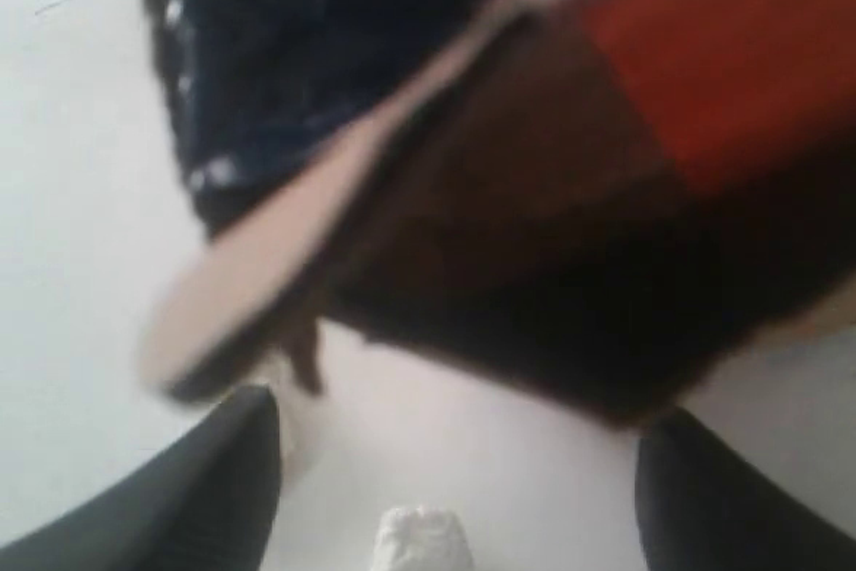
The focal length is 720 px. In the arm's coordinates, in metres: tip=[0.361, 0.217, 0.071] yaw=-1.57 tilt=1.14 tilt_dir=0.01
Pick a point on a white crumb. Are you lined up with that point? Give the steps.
White crumb: pixel (415, 562)
Going straight down, the gripper lands at: (457, 548)
Error right in the picture ≈ -0.009 m
Error up in the picture ≈ -0.003 m
Picture right, in the arm's axes = (cos(yaw), sin(yaw)) = (cos(-1.57), sin(-1.57)) = (0.001, -1.000)
Picture up, in the arm's axes = (-sin(yaw), cos(yaw)) = (1.000, 0.001)
Move = error right × picture right + error up × picture up = -0.009 × (0.001, -1.000) + (-0.003) × (1.000, 0.001) = (-0.003, 0.009) m
New position = tip + move = (0.361, 0.217) + (-0.003, 0.009) = (0.358, 0.226) m
Length of the move = √((-0.003)² + 0.009²) = 0.009 m
Lined up (within 0.02 m)? 0.009 < 0.02, so yes
